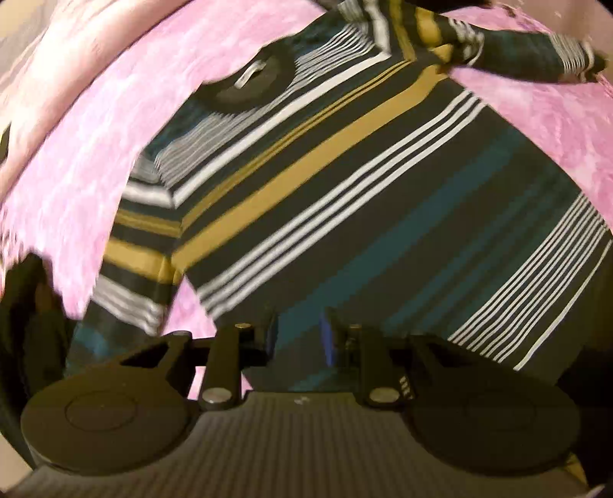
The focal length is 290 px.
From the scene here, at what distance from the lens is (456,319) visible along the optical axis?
24.0 cm

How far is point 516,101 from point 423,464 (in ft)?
1.466

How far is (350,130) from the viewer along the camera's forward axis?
0.310m

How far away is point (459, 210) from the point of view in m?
0.261

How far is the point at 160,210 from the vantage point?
0.350m

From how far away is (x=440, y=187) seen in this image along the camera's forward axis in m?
0.271

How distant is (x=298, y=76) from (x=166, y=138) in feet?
0.718

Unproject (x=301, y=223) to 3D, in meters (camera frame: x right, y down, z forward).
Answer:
(-0.003, -0.025, 0.299)

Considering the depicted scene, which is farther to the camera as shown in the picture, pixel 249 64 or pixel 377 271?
pixel 249 64

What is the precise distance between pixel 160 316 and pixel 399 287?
0.909 feet

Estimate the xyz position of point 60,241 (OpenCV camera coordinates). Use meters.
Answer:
(-0.469, -0.010, 0.403)

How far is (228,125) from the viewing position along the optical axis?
358mm

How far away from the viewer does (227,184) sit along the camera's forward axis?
33.3cm

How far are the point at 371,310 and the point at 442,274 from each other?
3.05 inches

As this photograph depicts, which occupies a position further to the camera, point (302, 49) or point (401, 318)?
point (302, 49)

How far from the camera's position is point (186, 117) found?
385mm

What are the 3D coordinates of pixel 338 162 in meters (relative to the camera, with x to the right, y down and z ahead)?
(0.037, -0.092, 0.304)

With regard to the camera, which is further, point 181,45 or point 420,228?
point 181,45

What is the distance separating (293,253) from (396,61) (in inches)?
11.49

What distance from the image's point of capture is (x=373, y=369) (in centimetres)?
7.3

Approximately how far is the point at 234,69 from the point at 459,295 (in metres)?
0.452
